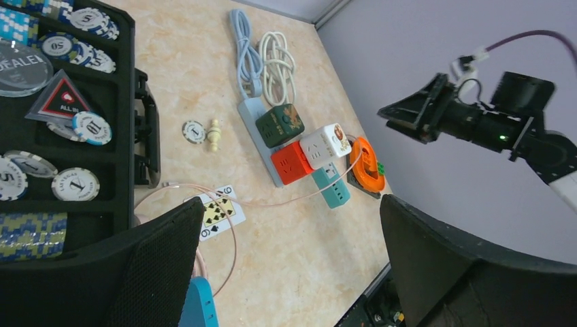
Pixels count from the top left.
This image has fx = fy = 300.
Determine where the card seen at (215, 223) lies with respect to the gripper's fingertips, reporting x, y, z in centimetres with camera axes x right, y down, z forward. (-11.5, 6.8, 28.3)
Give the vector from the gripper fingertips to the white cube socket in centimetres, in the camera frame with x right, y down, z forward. (5.1, -4.7, 31.5)
